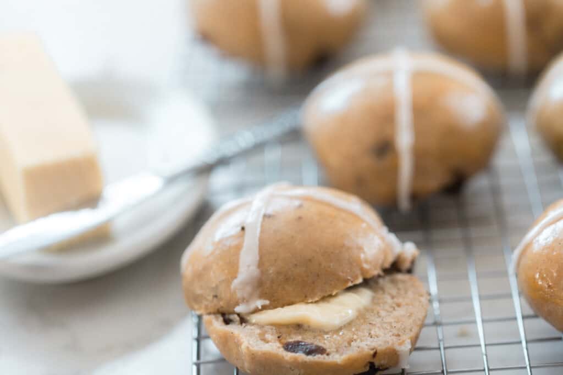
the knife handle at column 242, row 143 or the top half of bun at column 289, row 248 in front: the top half of bun
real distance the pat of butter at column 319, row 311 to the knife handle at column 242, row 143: 0.116m
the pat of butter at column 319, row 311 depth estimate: 0.344m
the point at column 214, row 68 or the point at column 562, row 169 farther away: the point at column 214, row 68
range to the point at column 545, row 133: 0.420m
